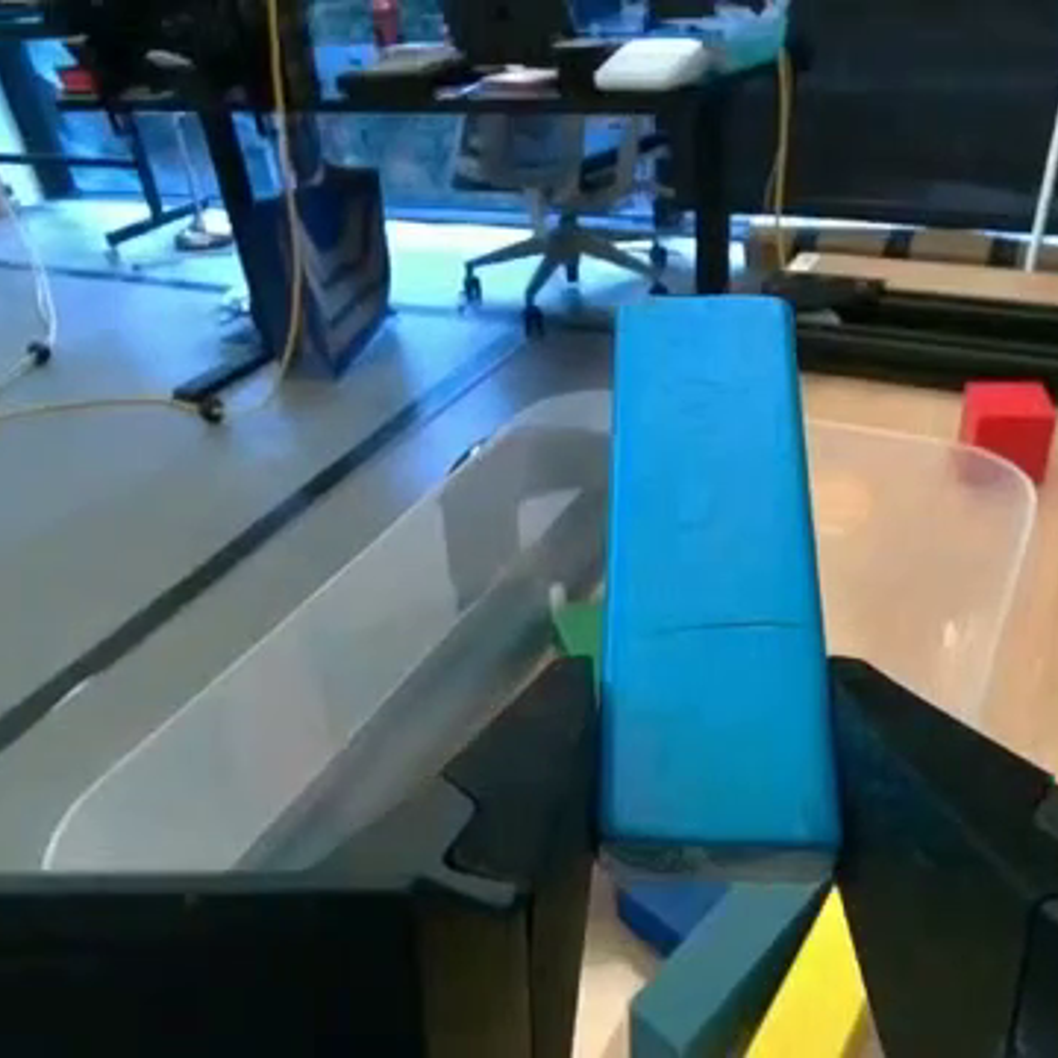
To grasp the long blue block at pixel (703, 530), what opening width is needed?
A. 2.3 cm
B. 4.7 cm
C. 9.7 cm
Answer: A. 2.3 cm
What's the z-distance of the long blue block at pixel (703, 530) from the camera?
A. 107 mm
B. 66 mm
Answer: A. 107 mm
